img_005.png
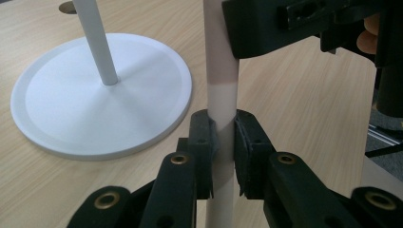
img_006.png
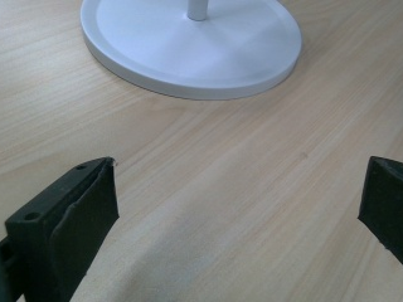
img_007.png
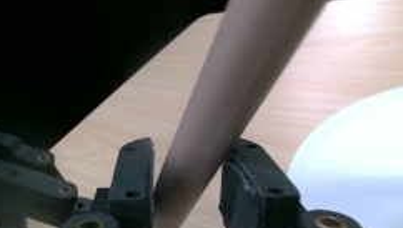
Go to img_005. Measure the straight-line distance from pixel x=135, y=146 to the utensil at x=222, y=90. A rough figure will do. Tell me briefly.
Estimated: 16 centimetres.

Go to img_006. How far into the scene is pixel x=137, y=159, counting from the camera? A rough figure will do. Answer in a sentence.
The depth is 18 centimetres.

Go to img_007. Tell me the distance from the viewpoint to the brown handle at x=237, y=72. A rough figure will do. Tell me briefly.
7 centimetres from the camera.

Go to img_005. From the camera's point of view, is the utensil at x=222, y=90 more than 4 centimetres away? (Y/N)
Y.

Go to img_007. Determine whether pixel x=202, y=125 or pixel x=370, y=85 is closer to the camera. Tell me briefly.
pixel x=202, y=125

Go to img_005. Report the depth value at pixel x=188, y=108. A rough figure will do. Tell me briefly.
Roughly 27 centimetres.

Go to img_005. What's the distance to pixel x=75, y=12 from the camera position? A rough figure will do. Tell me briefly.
37 centimetres or so.

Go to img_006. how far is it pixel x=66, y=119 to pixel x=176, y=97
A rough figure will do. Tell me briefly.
~8 centimetres

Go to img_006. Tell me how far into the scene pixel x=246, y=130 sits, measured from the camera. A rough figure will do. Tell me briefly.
20 centimetres, roughly.

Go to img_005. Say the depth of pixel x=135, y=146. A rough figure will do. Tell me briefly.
22 centimetres, roughly.

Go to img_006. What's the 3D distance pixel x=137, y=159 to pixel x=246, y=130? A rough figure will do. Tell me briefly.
approx 8 centimetres

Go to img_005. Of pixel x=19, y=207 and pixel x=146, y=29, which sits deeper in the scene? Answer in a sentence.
The more distant is pixel x=146, y=29.

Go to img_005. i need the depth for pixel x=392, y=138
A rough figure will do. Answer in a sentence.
It's roughly 115 centimetres from the lens.

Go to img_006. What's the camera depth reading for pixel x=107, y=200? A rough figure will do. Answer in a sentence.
Pixel x=107, y=200 sits about 9 centimetres away.

